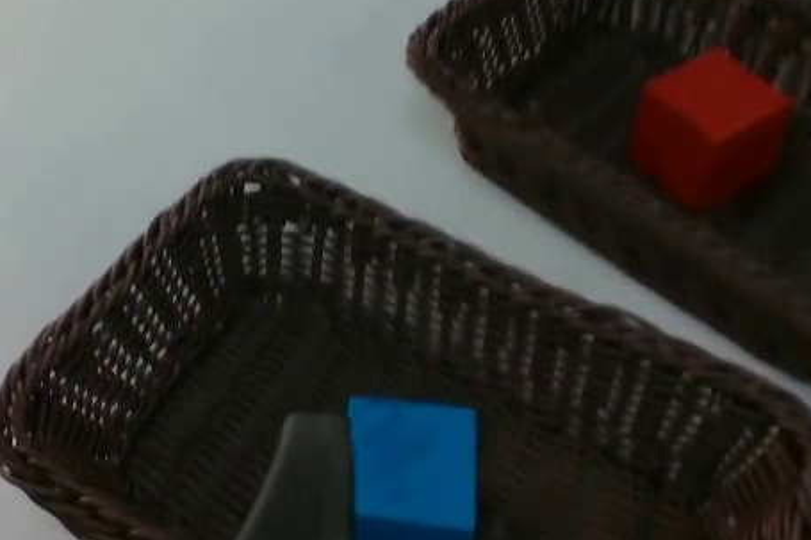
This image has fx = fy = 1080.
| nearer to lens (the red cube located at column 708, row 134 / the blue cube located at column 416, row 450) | blue cube |
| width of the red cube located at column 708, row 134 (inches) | 3 |
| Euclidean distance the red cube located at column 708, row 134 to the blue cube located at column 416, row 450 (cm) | 22 |
